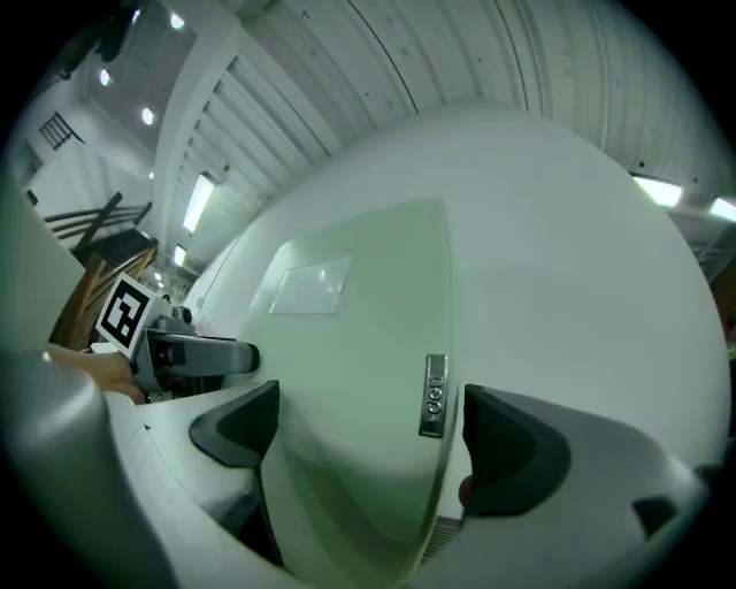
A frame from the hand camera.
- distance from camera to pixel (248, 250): 32.0 in
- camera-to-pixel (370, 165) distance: 21.7 in
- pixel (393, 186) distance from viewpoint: 15.0 in
